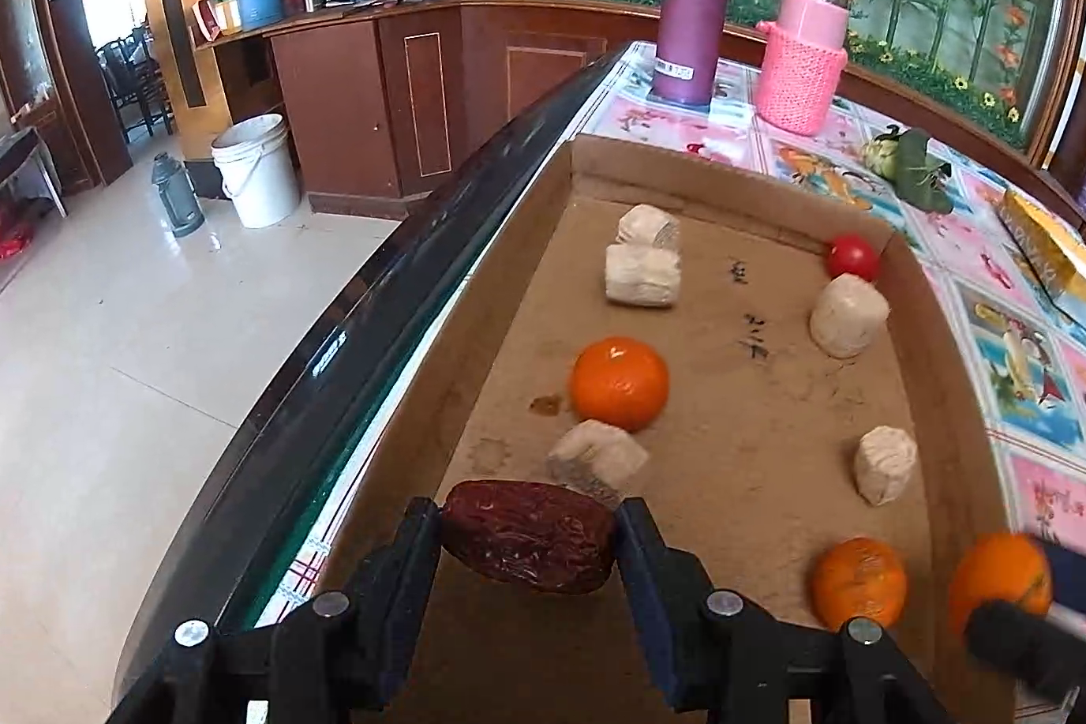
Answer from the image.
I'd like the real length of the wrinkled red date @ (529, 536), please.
0.042 m

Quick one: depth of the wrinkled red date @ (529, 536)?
0.105 m

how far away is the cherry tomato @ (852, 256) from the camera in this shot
0.215 m

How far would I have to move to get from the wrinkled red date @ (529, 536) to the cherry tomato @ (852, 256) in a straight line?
0.233 m

